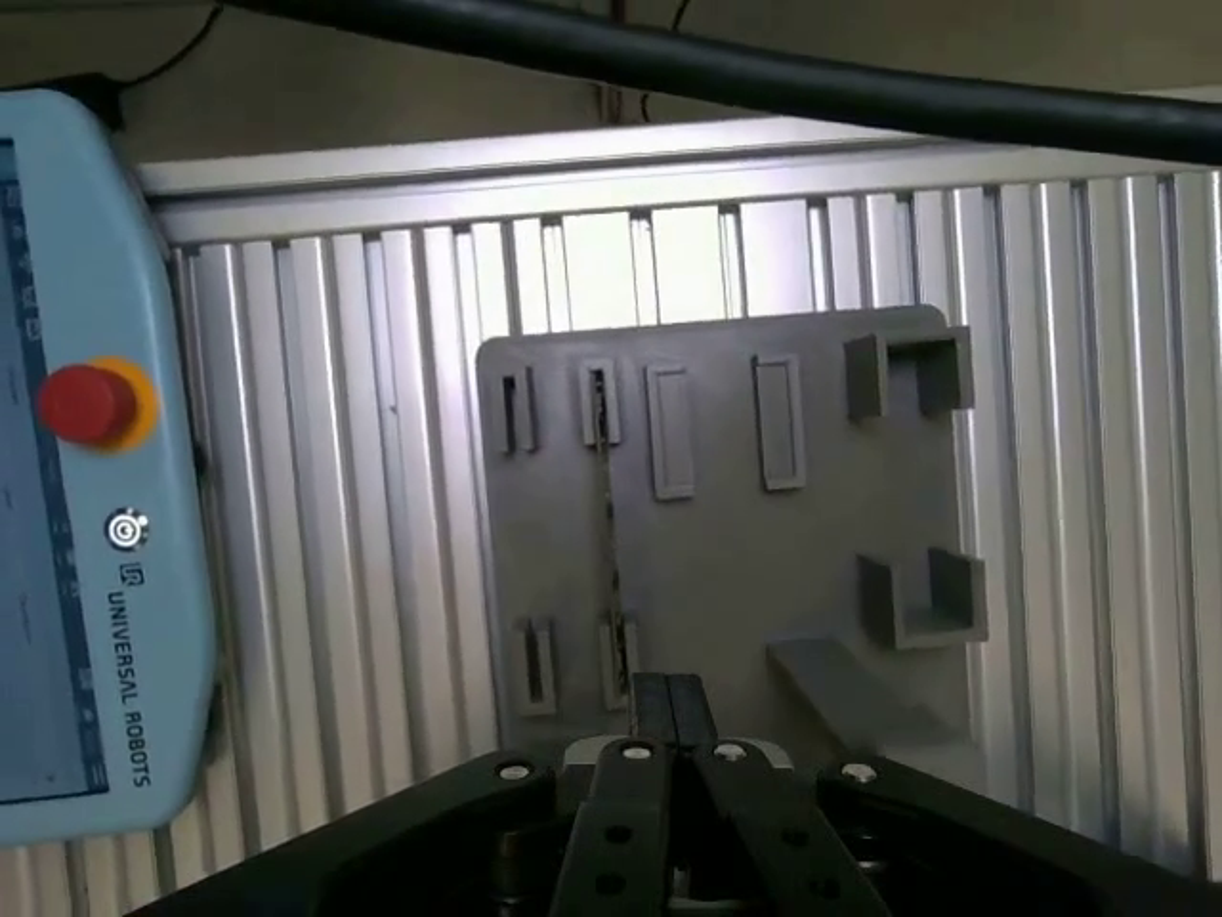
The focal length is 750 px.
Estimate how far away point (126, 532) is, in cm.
29.2
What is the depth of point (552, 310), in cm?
33.6
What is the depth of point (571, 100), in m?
1.163
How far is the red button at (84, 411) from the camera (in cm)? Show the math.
Actual size ≈ 2.8 cm
Edge pixels: (77, 441), (96, 367)
Size in pixels = √((96 - 77)² + (441 - 367)²) = 76 px
Distance = focal length · actual size / size in pixels = 750 · 2.8 / 76 = 27.6 cm
